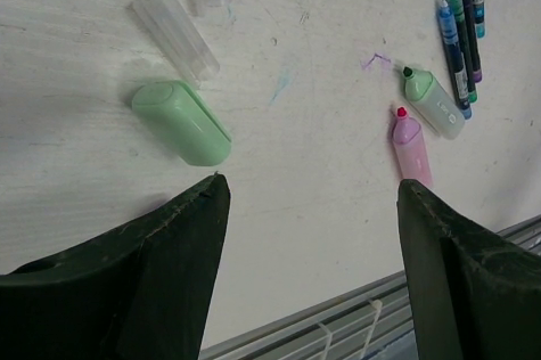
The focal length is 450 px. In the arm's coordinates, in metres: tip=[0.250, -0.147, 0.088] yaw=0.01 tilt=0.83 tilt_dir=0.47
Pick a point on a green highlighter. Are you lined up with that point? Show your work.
Green highlighter: pixel (170, 107)
Where the gripper would land, going straight down: (220, 128)
Gap right in the picture ≈ -0.019 m
Gap up in the picture ≈ 0.016 m
Picture right, in the arm's axes = (cos(yaw), sin(yaw)) = (cos(0.01), sin(0.01)) = (1.000, 0.010)
Picture up, in the arm's axes = (-sin(yaw), cos(yaw)) = (-0.010, 1.000)
Move = gap right × picture right + gap up × picture up = -0.019 × (1.000, 0.010) + 0.016 × (-0.010, 1.000) = (-0.019, 0.016) m
Goal = tip + move = (0.250, -0.147) + (-0.019, 0.016) = (0.231, -0.131) m
Length of the move = √((-0.019)² + 0.016²) = 0.025 m
Lined up (within 0.02 m)? 0.025 ≥ 0.02, so no
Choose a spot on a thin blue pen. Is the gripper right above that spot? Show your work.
Thin blue pen: pixel (448, 27)
Where the gripper would land, going straight down: (220, 128)
Gap right in the picture ≈ 0.178 m
Gap up in the picture ≈ 0.000 m
Picture right, in the arm's axes = (cos(yaw), sin(yaw)) = (cos(0.01), sin(0.01)) = (1.000, 0.010)
Picture up, in the arm's axes = (-sin(yaw), cos(yaw)) = (-0.010, 1.000)
Move = gap right × picture right + gap up × picture up = 0.178 × (1.000, 0.010) + 0.000 × (-0.010, 1.000) = (0.178, 0.002) m
Goal = tip + move = (0.250, -0.147) + (0.178, 0.002) = (0.428, -0.145) m
Length of the move = √(0.178² + 0.002²) = 0.178 m
Lined up (within 0.02 m)? 0.178 ≥ 0.02, so no
